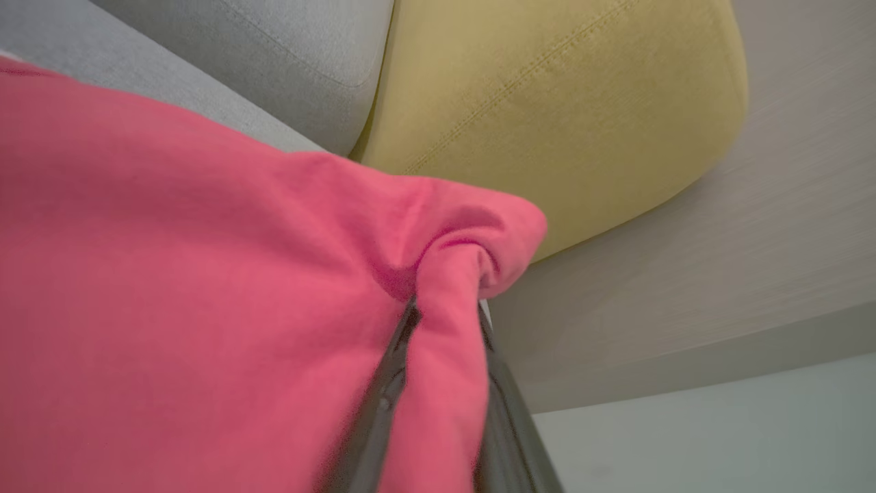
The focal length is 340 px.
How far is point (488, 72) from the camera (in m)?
0.33
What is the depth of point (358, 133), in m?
0.47
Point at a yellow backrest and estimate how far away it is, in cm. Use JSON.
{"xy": [547, 102], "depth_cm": 32.5}
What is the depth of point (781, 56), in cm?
41.7
